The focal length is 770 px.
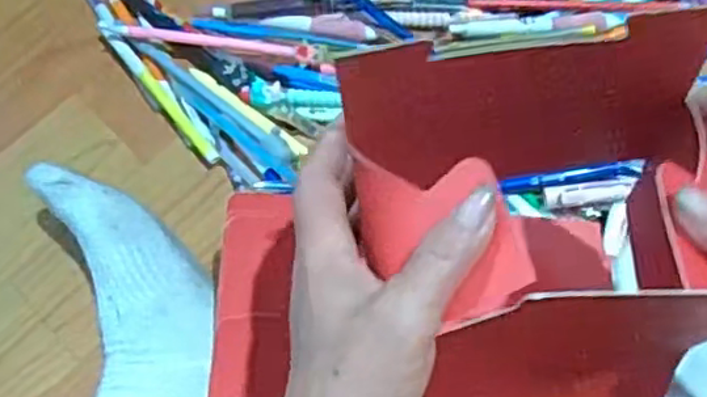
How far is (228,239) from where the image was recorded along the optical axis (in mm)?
454

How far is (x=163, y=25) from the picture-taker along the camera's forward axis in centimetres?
60.8

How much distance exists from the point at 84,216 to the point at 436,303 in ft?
0.930

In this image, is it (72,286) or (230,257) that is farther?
(72,286)

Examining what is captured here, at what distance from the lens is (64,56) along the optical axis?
1.965 ft

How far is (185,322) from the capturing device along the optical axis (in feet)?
1.553

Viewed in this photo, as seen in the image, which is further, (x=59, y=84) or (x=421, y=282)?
(x=59, y=84)

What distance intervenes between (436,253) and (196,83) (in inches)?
14.18

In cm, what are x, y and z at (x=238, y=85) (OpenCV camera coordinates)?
(-8.4, -8.2, 57.2)

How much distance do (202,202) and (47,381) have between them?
6.37 inches

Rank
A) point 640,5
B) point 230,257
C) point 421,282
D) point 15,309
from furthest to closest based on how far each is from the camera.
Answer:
point 640,5 → point 15,309 → point 230,257 → point 421,282

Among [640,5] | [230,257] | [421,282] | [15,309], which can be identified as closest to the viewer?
[421,282]

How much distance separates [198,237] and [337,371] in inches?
11.96

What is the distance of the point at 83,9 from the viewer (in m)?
0.609

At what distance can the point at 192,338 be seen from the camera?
46.9cm

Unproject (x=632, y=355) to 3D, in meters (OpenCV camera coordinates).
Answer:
(0.148, 0.083, 0.403)

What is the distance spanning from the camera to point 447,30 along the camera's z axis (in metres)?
0.589

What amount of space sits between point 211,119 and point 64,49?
0.132 metres

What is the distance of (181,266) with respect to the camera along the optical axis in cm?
49.4

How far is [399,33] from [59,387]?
0.352 m

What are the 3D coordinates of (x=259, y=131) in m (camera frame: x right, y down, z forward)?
(-0.068, -0.048, 0.567)

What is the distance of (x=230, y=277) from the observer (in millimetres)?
456
